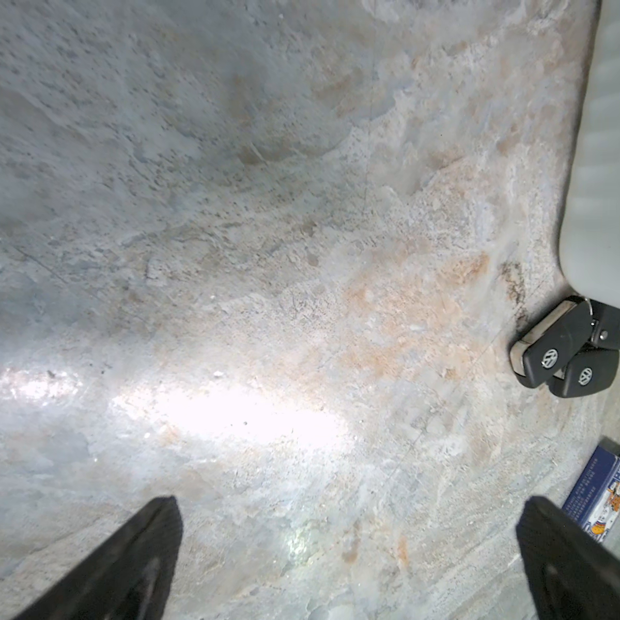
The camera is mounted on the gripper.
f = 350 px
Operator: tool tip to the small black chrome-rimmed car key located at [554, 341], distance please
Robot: ~18.2 cm.
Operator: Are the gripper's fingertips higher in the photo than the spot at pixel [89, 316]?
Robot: No.
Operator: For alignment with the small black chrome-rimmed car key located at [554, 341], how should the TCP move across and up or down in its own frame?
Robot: 13.0 cm right, then 2.4 cm down.
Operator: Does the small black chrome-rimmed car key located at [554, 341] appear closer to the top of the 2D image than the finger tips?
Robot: Yes.
